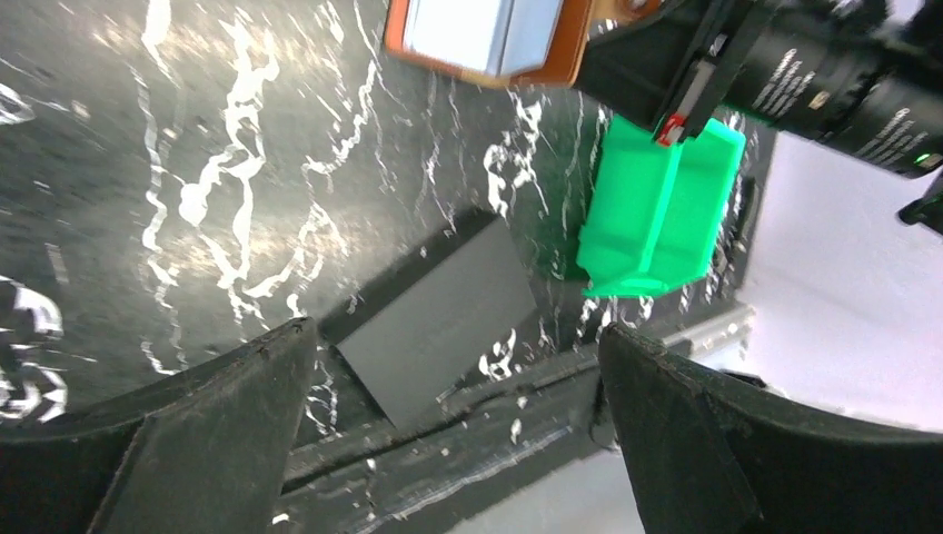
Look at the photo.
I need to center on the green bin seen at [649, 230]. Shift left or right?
Right
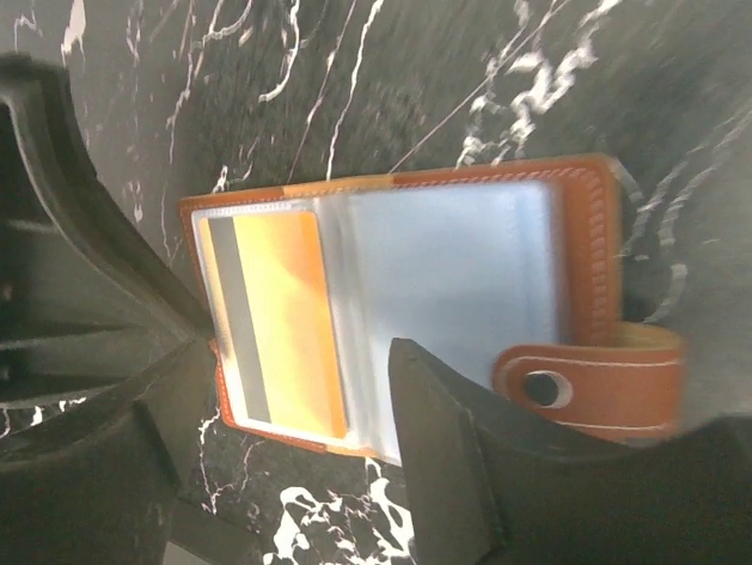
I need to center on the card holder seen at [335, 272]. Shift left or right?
Right
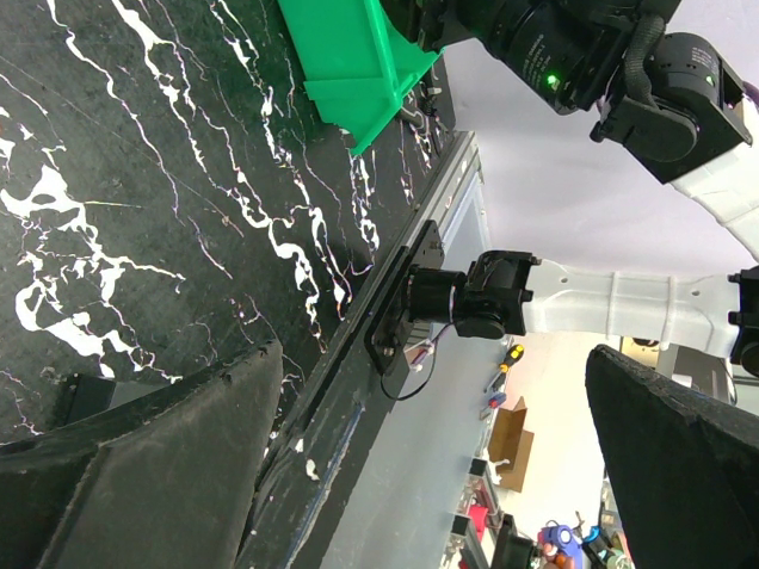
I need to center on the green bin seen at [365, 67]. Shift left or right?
Left
